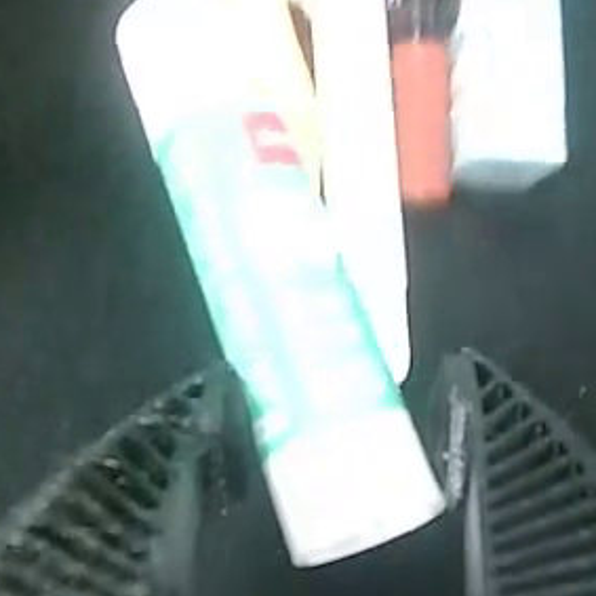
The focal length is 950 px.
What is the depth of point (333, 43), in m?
0.156
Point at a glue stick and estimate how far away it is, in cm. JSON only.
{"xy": [350, 479], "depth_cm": 11.4}
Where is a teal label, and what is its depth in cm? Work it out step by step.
Position in the image: (289, 321)
Opposite edges: (212, 117), (330, 426)
Size in the image = √((330 − 212)² + (426 − 117)²) = 331 px
Physical size ≈ 4.3 cm
Depth = focal length × physical size / size in the image = 950 × 4.3 / 331 = 12.3 cm
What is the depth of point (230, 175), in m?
0.124
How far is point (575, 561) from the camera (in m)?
0.095
